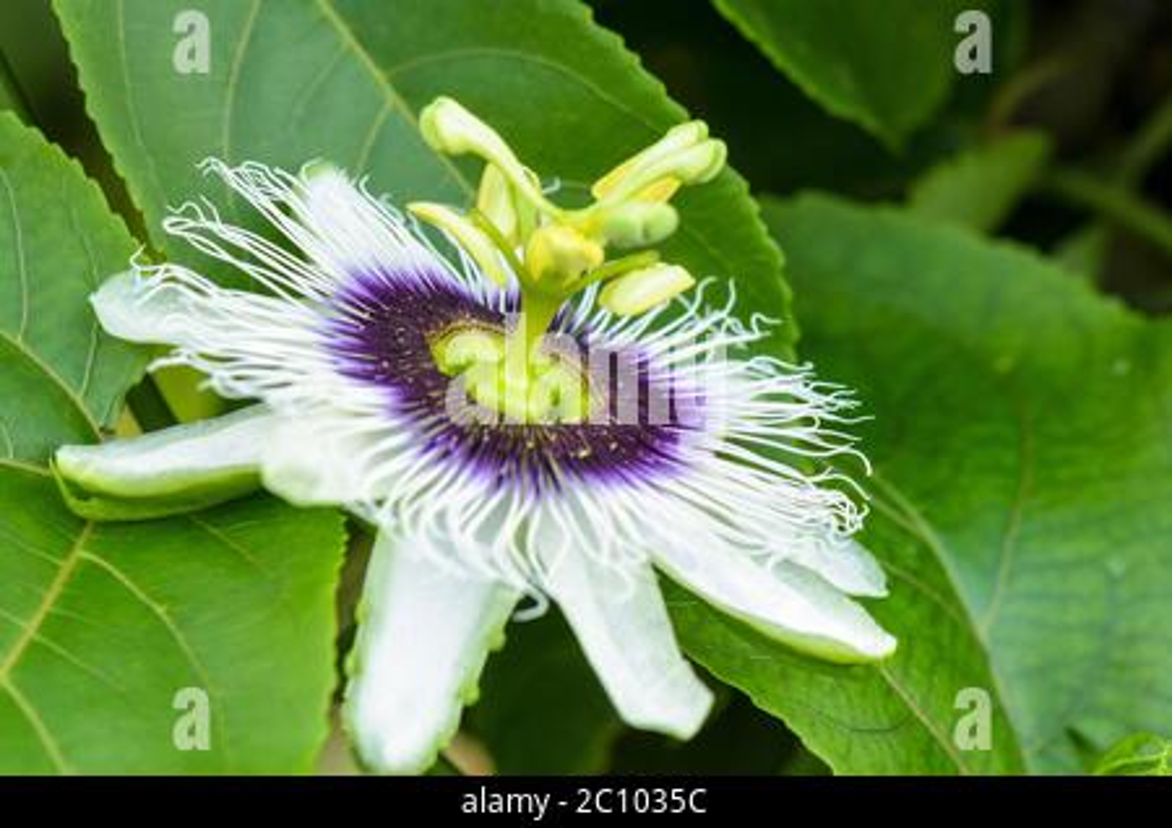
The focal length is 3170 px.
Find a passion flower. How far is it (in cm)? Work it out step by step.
Position in the image: (501, 428)
Edge pixels: (110, 279), (884, 584)
Apparent size = sqrt((884 - 110)^2 + (584 - 279)^2) = 832 px
True size ≈ 6.9 cm
Distance = focal length * true size / apparent size = 3170 * 6.9 / 832 = 26.3 cm
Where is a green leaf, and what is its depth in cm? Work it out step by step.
Position in the image: (983, 501)
Edge pixels: (957, 230), (1009, 766)
Apparent size = sqrt((1009 - 957)^2 + (766 - 230)^2) = 539 px
True size ≈ 5.3 cm
Distance = focal length * true size / apparent size = 3170 * 5.3 / 539 = 31.2 cm
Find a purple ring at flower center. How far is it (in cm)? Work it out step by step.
Position in the image: (506, 449)
Edge pixels: (332, 321), (683, 456)
Apparent size = sqrt((683 - 332)^2 + (456 - 321)^2) = 376 px
True size ≈ 3.3 cm
Distance = focal length * true size / apparent size = 3170 * 3.3 / 376 = 27.8 cm
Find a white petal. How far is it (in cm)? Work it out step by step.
Position in the image: (418, 654)
Edge pixels: (389, 772), (433, 550)
Apparent size = sqrt((433 - 389)^2 + (772 - 550)^2) = 226 px
True size ≈ 1.7 cm
Distance = focal length * true size / apparent size = 3170 * 1.7 / 226 = 23.8 cm
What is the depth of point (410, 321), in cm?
28.2
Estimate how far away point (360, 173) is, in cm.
27.7
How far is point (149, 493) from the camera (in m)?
0.25
